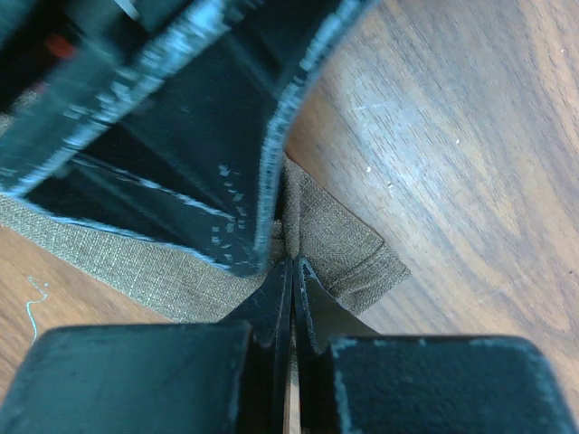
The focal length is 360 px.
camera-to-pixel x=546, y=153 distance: 14.6 cm.
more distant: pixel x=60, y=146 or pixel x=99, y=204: Pixel x=99, y=204.
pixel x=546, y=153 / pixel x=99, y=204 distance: 16.6 cm.
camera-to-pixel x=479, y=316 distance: 16.8 cm.
